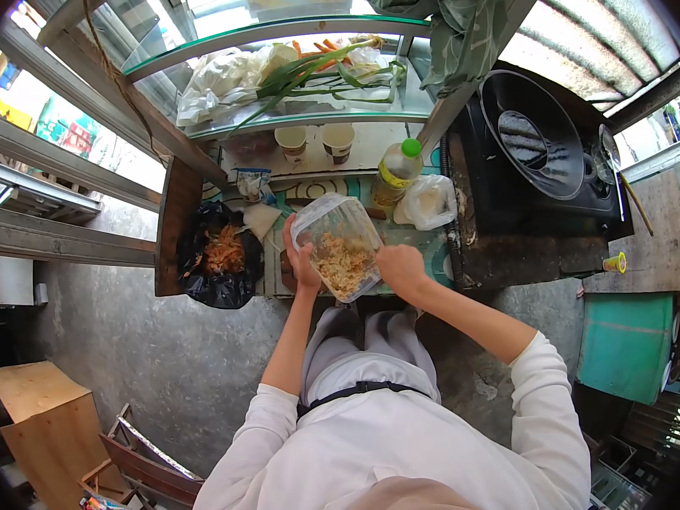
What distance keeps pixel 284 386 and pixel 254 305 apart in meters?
1.129

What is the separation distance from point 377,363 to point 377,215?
342 mm

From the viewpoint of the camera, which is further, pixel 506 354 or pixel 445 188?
pixel 445 188

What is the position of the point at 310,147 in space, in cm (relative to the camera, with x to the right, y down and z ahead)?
(-7.3, -26.5, 60.3)

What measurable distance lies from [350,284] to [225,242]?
29.8 centimetres

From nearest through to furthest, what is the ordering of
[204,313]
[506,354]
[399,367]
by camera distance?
[506,354]
[399,367]
[204,313]

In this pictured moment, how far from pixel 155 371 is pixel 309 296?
1789 mm

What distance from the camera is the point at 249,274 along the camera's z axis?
22.06 inches

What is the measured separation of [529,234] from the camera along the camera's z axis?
64.2 centimetres

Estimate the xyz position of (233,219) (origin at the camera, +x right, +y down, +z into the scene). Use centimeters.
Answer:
(-24.6, -8.1, 56.7)

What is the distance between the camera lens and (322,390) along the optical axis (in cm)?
39.8

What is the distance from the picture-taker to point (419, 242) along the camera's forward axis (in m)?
0.632

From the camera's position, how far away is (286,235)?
45.2 cm

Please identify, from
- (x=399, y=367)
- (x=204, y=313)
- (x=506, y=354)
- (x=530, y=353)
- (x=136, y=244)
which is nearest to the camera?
(x=530, y=353)

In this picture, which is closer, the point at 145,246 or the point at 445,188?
the point at 145,246

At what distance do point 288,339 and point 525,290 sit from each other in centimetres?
183.3

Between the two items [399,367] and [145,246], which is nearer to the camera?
[399,367]

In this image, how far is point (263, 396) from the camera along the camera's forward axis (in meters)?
0.340

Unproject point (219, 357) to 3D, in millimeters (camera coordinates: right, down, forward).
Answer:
(-743, 634, 1405)

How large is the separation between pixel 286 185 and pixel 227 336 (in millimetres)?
1164

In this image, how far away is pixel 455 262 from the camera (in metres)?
0.605

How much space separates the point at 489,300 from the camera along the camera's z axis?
1.387 m

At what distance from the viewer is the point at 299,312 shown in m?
0.428
